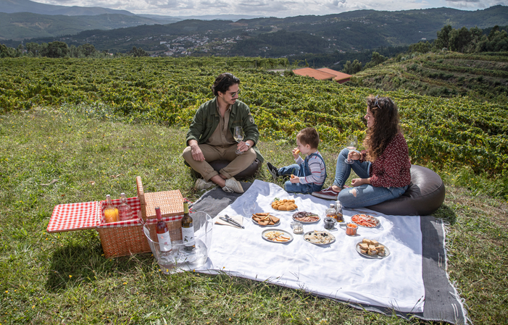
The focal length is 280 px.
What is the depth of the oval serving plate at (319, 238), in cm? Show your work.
Endpoints: (303, 237), (335, 238)
Physical size ~ 37.0 cm
Apparent size = sqrt((335 - 303)**2 + (238 - 237)**2) = 32 px
Depth = focal length * physical size / apparent size = 280 * 37.0 / 32 = 323.8 cm
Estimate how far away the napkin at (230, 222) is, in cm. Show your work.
Endpoints: (215, 222), (244, 227)
Physical size ~ 38.7 cm
Apparent size = sqrt((244 - 215)**2 + (227 - 222)**2) = 29 px
Depth = focal length * physical size / apparent size = 280 * 38.7 / 29 = 373.7 cm
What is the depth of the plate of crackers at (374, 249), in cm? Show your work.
Endpoints: (355, 247), (390, 251)
Physical size ~ 37.2 cm
Apparent size = sqrt((390 - 355)**2 + (251 - 247)**2) = 35 px
Depth = focal length * physical size / apparent size = 280 * 37.2 / 35 = 297.6 cm
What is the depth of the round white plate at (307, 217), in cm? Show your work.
Endpoints: (292, 217), (319, 217)
Physical size ~ 35.1 cm
Apparent size = 319 - 292 = 27 px
Depth = focal length * physical size / apparent size = 280 * 35.1 / 27 = 364.0 cm
